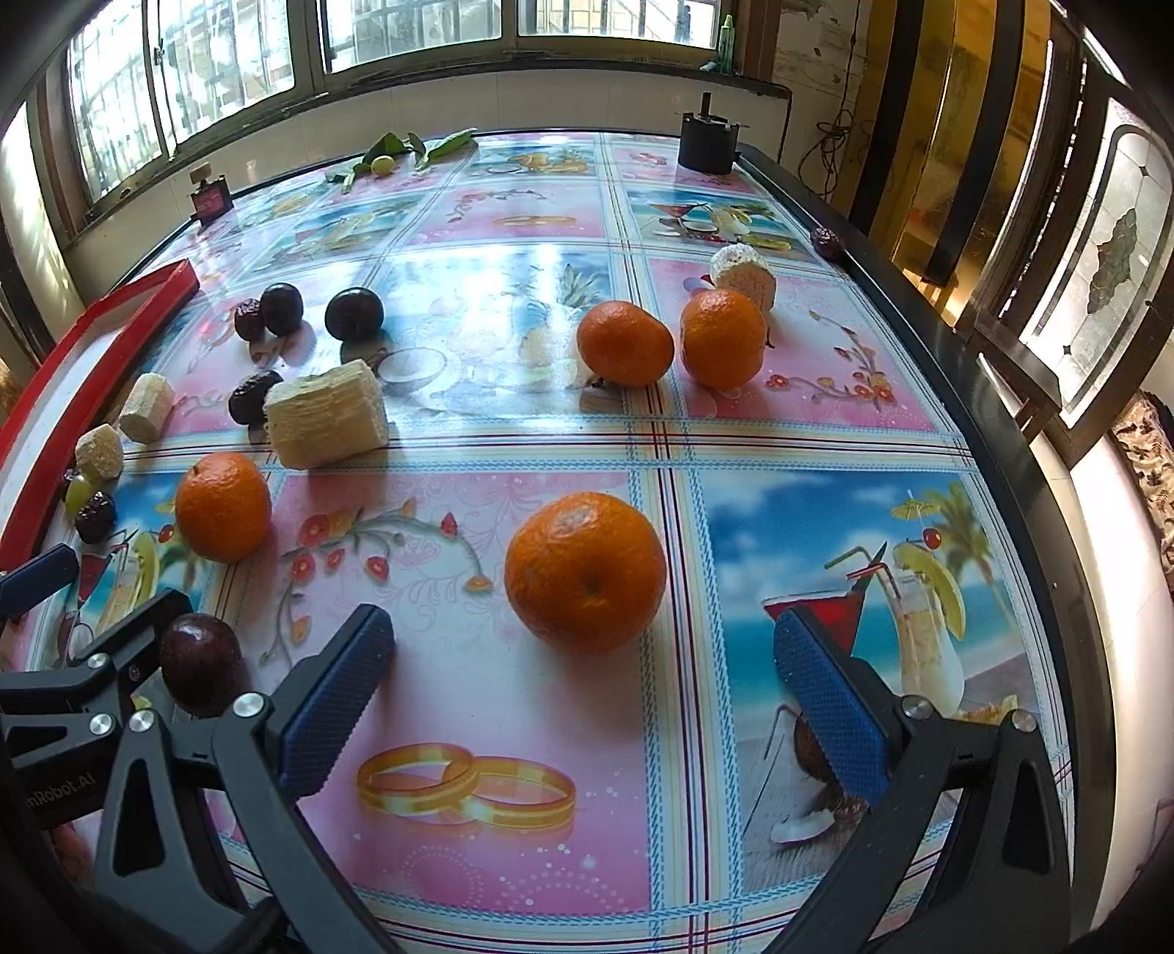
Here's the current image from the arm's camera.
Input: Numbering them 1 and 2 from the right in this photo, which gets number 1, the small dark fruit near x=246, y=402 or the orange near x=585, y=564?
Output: The orange.
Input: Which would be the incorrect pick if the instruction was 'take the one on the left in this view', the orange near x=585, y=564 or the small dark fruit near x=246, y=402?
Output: The orange.
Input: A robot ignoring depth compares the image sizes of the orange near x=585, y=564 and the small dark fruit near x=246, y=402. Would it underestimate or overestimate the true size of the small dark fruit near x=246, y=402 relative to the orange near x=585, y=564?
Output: Underestimate.
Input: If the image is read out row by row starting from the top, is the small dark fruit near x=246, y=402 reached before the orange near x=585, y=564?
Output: Yes.
